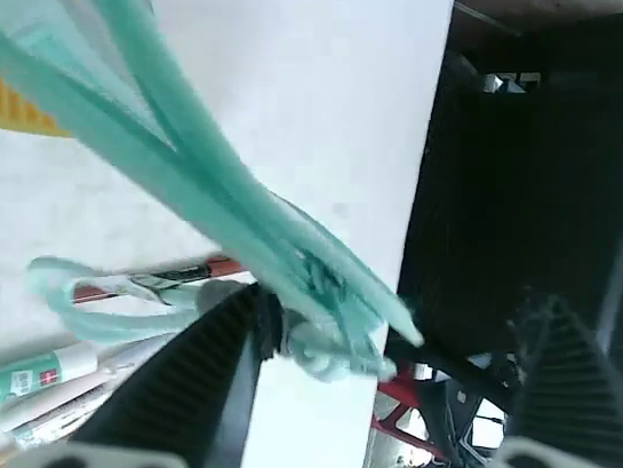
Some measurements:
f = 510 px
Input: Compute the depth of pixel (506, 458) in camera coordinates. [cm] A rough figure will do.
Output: Roughly 8 cm.
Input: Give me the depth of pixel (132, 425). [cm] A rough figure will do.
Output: Roughly 9 cm.
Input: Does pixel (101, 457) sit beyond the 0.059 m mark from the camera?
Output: Yes.
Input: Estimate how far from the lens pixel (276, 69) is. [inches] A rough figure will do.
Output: Roughly 15 in.
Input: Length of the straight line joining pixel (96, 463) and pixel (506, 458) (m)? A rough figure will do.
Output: Roughly 0.06 m.
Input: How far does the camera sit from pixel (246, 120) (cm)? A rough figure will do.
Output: Roughly 38 cm.
